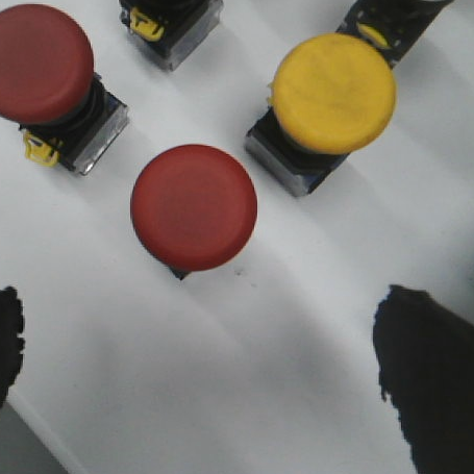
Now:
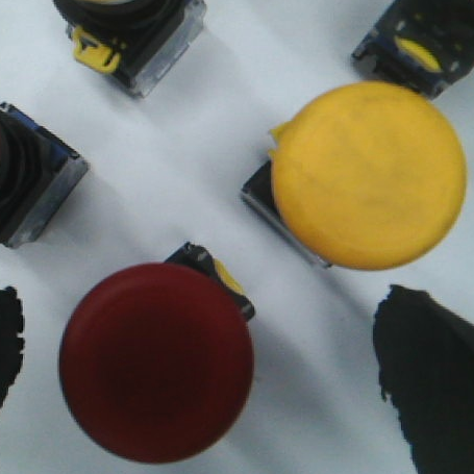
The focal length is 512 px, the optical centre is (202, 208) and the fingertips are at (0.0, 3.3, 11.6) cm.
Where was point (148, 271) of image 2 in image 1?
[191, 147]
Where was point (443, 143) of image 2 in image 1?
[381, 70]
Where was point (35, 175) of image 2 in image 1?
[99, 111]
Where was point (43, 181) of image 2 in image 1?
[102, 119]
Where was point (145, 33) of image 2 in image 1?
[182, 14]
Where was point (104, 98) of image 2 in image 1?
[142, 70]
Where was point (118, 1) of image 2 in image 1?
out of view
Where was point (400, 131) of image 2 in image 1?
[354, 62]
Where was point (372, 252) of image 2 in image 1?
[335, 137]
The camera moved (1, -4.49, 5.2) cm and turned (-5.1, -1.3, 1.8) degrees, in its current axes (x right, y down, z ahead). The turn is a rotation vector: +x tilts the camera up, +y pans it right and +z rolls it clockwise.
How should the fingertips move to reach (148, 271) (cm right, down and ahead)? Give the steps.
Match in image 1: (191, 147)
Lens distortion: small
Without the rotation = (191, 147) rotated by (5.1, 1.3, -1.8) degrees = (200, 100)
Disparity in y = 100 - 271 = -171 px
Pixels from centre = 100 - 208 = -108 px
Depth = (focal length * move down - pixels from centre * move ahead) / disparity = (512 * (-4.49) - (-108) * 5.2) / (-171) = (-2298.88 - (-561.6)) / (-171) = -1737.28 / (-171) = 10.2 cm
Right of the camera = (x - centre x) * depth / focal length = (148 - 202) * 10.2 / 512 = -1.1 cm
Down from the camera = (y - centre y) * depth / focal length = (271 - 208) * 10.2 / 512 = 1.3 cm
From the fingertips = (right, down, depth) - fingertips = (-1.1, 1.3, 10.2) - (0.0, 3.3, 11.6) = (-1.1, -2.0, -1.4) cm
Between the fingers? no
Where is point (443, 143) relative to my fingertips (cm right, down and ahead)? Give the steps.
Match in image 1: (381, 70)
Lens distortion: small
Without the rotation = (381, 70) rotated by (5.1, 1.3, -1.8) degrees = (394, 12)
Disparity in y = 12 - 143 = -131 px
Pixels from centre = 12 - 208 = -196 px
Depth = (focal length * move down - pixels from centre * move ahead) / disparity = (512 * (-4.49) - (-196) * 5.2) / (-131) = (-2298.88 - (-1019.2)) / (-131) = -1279.68 / (-131) = 9.8 cm
Right of the camera = (x - centre x) * depth / focal length = (443 - 202) * 9.8 / 512 = 4.6 cm
Down from the camera = (y - centre y) * depth / focal length = (143 - 208) * 9.8 / 512 = -1.2 cm
From the fingertips = (right, down, depth) - fingertips = (4.6, -1.2, 9.8) - (0.0, 3.3, 11.6) = (4.6, -4.5, -1.8) cm
Between the fingers? no
